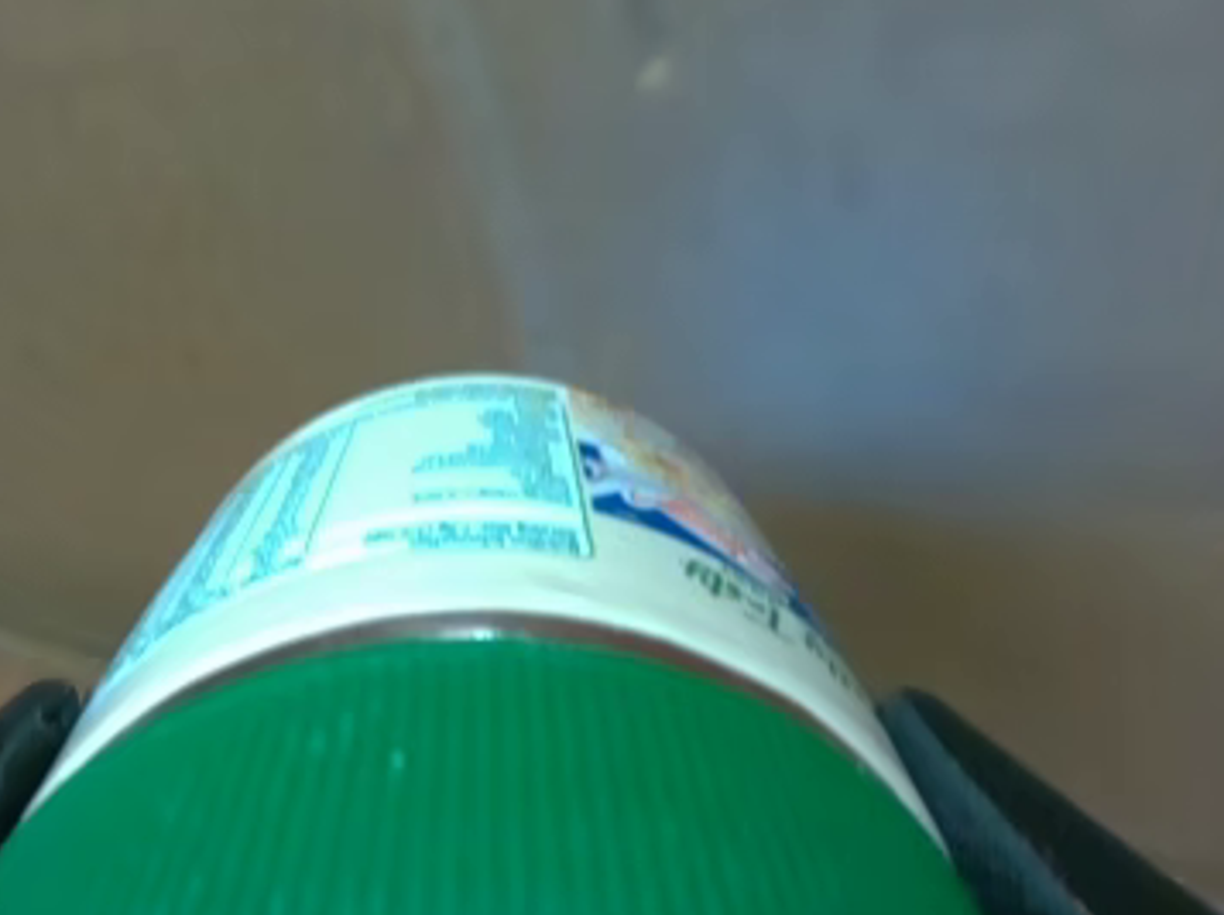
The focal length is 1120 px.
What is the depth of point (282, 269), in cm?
25.9
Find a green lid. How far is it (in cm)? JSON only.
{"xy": [423, 800], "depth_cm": 6.0}
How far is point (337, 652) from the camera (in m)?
0.072
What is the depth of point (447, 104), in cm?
21.2
